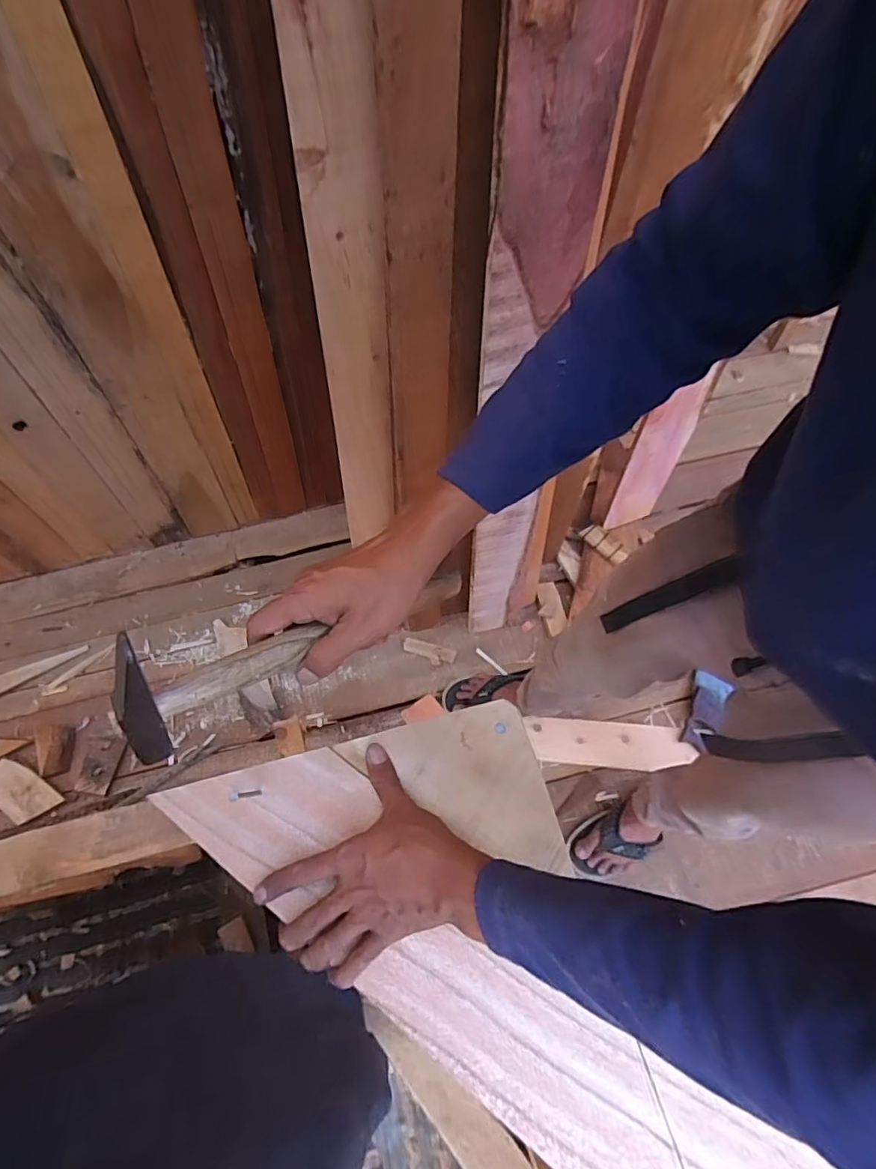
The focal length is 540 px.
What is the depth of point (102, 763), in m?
1.194
